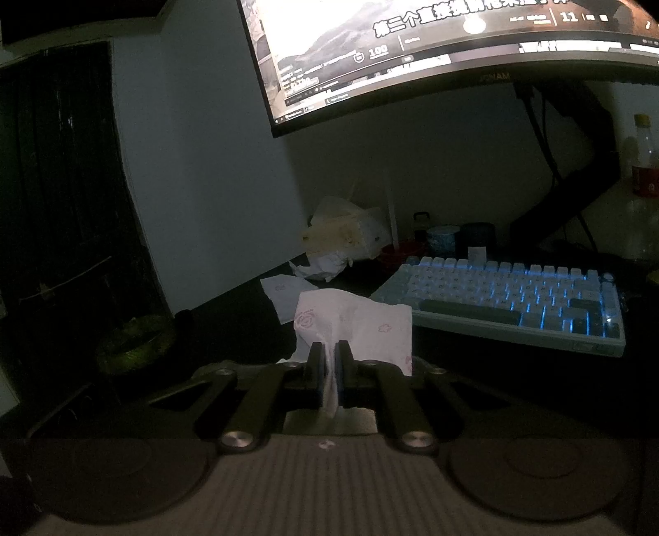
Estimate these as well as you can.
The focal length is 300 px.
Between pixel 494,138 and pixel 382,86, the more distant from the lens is pixel 494,138.
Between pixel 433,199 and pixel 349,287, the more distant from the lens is pixel 433,199.
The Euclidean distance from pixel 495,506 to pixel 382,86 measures 13.6in.
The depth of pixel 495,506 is 1.3in.
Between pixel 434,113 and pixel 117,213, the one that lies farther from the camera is pixel 117,213.
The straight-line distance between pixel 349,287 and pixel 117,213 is 38.3in.
